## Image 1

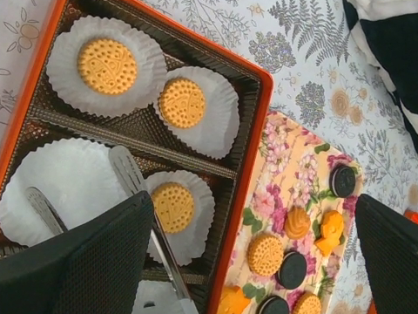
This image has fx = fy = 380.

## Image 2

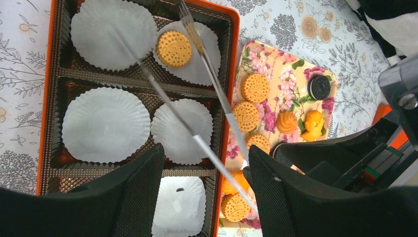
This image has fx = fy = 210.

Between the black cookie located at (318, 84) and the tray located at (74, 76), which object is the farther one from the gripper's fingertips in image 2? The black cookie
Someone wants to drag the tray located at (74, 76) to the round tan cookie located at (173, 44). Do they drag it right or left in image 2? Right
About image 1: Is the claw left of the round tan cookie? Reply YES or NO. NO
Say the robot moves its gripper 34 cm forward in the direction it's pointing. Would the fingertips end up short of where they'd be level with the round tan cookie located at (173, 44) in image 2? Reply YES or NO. NO
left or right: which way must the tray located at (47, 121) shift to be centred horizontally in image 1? Right
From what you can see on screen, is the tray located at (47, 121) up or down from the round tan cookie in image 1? Down
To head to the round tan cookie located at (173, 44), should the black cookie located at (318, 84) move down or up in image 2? Up
